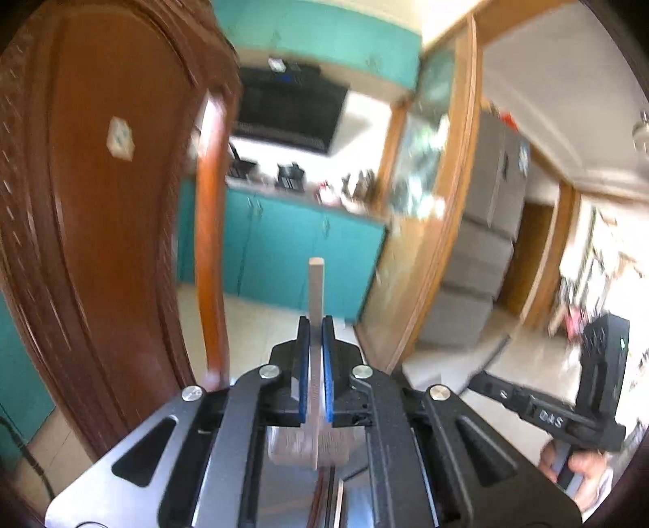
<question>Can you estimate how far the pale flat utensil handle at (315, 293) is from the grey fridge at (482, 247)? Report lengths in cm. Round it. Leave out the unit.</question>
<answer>186</answer>
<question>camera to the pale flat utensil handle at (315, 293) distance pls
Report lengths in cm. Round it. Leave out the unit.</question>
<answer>11</answer>
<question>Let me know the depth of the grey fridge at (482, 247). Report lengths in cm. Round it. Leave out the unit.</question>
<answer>152</answer>
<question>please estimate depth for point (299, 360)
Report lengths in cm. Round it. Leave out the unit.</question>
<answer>9</answer>
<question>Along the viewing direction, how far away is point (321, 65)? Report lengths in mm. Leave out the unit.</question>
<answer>1377</answer>
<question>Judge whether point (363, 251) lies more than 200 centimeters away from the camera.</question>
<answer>No.</answer>
